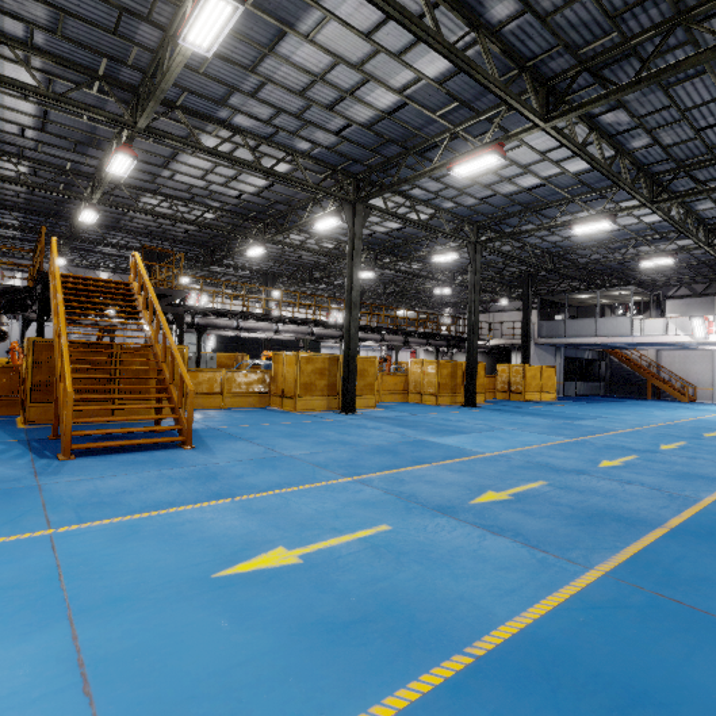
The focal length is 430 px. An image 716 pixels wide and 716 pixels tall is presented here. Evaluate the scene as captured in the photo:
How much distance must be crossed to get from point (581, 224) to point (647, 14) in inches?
360

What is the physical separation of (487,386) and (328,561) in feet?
81.1

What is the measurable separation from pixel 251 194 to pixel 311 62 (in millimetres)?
9198

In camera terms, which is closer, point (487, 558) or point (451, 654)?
point (451, 654)

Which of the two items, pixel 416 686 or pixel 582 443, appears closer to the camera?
pixel 416 686

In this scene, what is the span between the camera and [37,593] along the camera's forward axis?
348cm

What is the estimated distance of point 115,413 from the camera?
12647 mm

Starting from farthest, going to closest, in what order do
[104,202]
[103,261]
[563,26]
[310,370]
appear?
[103,261]
[104,202]
[310,370]
[563,26]

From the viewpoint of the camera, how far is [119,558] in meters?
4.11

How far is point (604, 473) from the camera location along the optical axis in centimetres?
821

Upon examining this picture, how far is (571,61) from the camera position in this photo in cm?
998

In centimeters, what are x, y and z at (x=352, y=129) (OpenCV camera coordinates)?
(-16, -713, 1341)

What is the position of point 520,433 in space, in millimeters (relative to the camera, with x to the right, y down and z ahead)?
(4869, 2258, 12880)

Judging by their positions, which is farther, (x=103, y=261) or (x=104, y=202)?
(x=103, y=261)

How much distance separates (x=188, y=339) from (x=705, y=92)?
127 feet

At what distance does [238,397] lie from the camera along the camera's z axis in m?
17.1

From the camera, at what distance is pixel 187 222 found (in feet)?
65.9

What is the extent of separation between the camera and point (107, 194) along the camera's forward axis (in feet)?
59.6

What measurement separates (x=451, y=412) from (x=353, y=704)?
1641cm

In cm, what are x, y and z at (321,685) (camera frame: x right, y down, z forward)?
(-21, 193, 258)

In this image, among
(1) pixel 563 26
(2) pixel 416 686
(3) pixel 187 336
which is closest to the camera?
(2) pixel 416 686

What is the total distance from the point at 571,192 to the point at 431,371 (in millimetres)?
9940

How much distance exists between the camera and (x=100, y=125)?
13.8 meters
